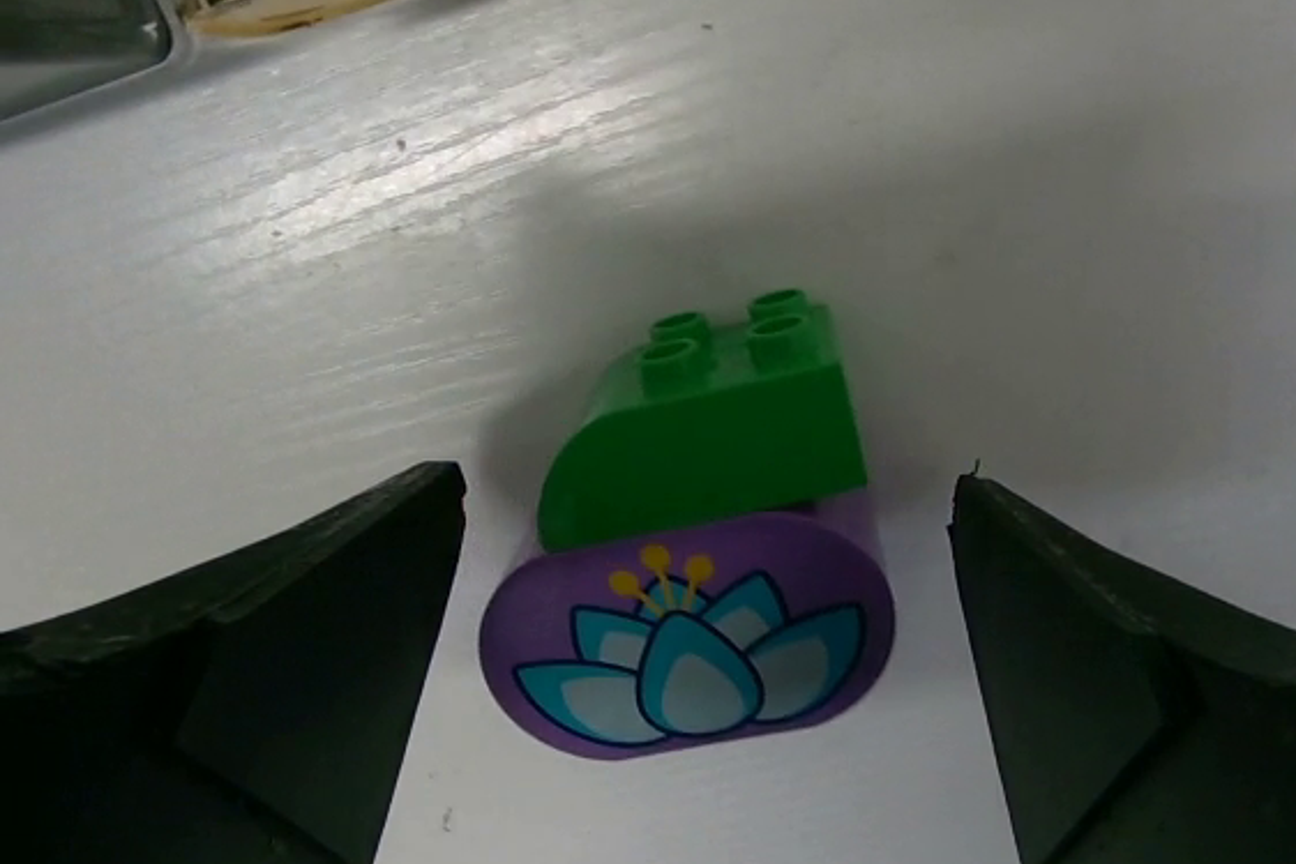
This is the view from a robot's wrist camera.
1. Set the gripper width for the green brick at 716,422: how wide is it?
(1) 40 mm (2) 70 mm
1
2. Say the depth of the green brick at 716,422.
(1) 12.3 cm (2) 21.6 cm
1
